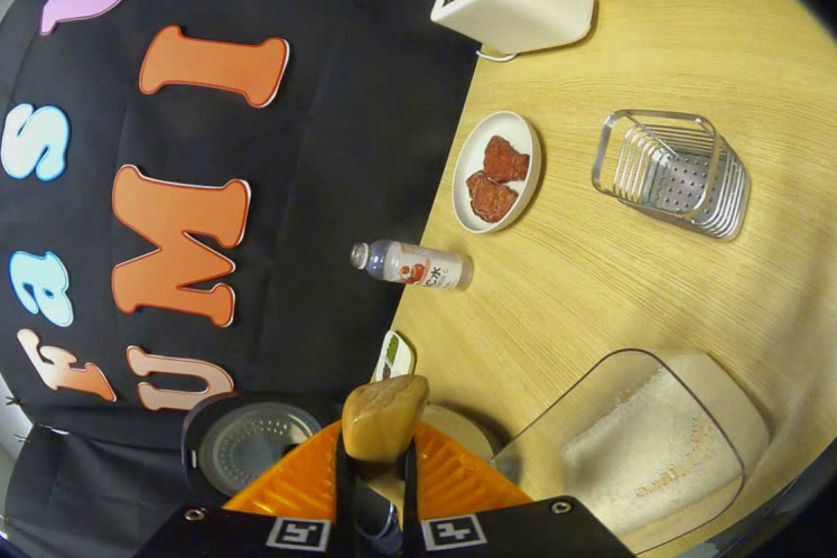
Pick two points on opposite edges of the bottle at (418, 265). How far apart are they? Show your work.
Physical size: about 18.7 cm
Opposite edges: (350, 254), (470, 274)
Size in pixels = sqrt((470 - 350)^2 + (274 - 254)^2) = 122 px
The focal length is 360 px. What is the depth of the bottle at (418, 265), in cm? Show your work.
Distance from the camera = focal length * physical size / size in pixels = 360 * 18.7 / 122 = 55.2 cm
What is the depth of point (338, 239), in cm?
75.8
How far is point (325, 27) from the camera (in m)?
0.559
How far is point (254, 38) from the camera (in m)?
0.540
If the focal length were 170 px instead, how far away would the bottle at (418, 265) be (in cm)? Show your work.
Distance from the camera = focal length * physical size / size in pixels = 170 * 18.7 / 122 = 26.1 cm
